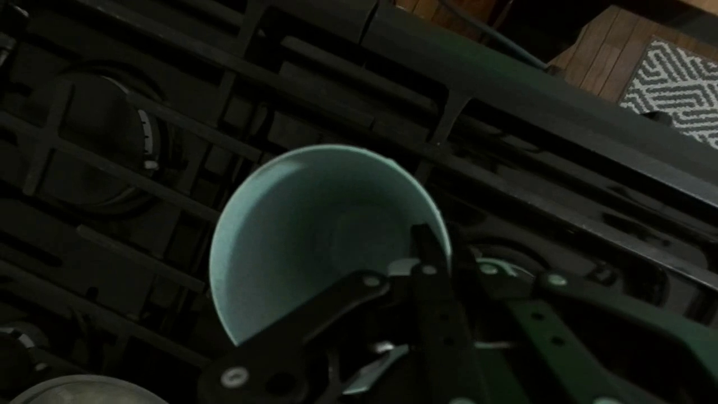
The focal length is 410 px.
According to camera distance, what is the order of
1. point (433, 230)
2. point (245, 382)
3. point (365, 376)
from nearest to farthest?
point (245, 382) < point (365, 376) < point (433, 230)

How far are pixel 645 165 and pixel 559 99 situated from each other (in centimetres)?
7.0

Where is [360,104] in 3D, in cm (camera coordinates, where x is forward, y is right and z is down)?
(30.9, 0.0, -7.5)

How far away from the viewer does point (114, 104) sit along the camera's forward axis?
0.32 meters

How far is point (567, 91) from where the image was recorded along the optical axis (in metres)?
0.27

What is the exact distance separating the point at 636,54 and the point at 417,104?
3.405 feet

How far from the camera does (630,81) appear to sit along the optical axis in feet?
3.44

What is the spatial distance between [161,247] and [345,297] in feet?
0.75

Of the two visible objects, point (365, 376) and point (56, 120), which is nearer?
point (365, 376)

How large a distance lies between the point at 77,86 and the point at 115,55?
3.8 cm

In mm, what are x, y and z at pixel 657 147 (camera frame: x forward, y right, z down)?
(266, 192, -37)

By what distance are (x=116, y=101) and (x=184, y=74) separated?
0.181ft

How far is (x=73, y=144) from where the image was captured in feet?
0.94

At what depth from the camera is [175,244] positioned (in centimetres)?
30.9

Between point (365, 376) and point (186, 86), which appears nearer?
point (365, 376)

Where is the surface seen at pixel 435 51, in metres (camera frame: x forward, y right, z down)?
(0.267, 0.048, -0.099)

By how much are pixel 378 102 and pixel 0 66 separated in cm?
31.2

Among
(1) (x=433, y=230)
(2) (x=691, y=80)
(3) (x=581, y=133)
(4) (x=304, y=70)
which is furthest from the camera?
(2) (x=691, y=80)

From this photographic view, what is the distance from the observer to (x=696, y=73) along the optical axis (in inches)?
40.59

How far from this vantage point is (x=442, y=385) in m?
0.07

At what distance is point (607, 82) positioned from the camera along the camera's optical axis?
1053 mm

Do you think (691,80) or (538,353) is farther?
(691,80)

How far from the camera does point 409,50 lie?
0.881 ft
